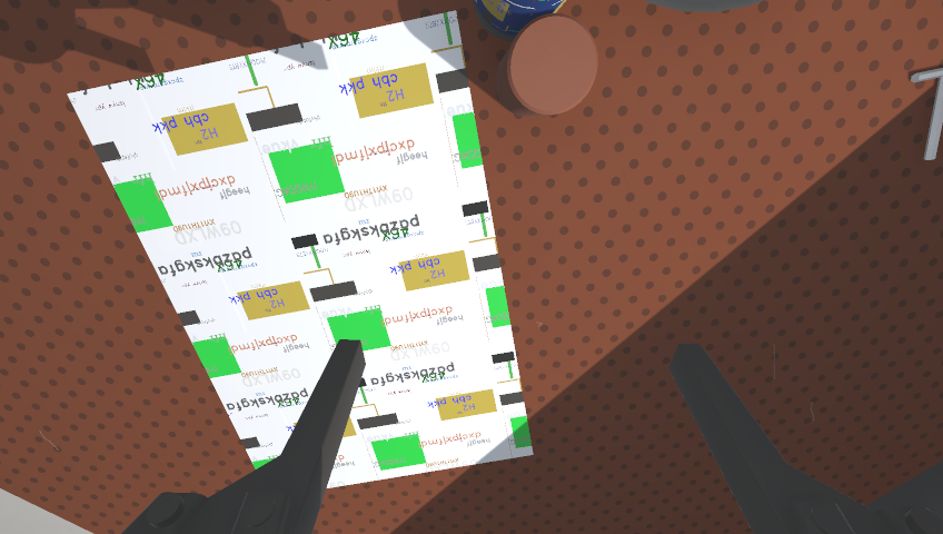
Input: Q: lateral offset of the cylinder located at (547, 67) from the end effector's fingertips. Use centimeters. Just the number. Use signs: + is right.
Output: +1.6
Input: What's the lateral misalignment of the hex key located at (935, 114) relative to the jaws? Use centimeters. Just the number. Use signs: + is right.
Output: +24.4
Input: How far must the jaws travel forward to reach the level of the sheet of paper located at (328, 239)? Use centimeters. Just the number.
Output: 13.5
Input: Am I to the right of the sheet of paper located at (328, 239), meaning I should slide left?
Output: yes
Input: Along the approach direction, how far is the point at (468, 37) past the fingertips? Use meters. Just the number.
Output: 0.165
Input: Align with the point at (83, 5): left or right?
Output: left
